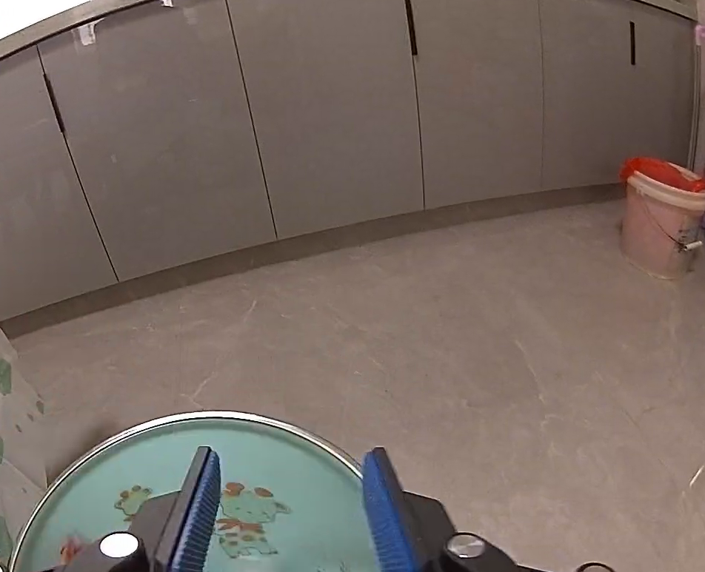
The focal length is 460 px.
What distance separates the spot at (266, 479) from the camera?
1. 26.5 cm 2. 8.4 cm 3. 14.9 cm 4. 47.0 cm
1. 26.5 cm
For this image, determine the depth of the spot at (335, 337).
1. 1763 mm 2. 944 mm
2. 944 mm
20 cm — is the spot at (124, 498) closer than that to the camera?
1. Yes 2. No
2. No
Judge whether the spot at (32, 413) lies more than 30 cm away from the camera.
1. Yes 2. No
1. Yes
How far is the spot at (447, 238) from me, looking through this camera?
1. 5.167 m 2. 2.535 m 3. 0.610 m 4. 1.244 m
4. 1.244 m
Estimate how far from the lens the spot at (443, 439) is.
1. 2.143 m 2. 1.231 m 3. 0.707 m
3. 0.707 m
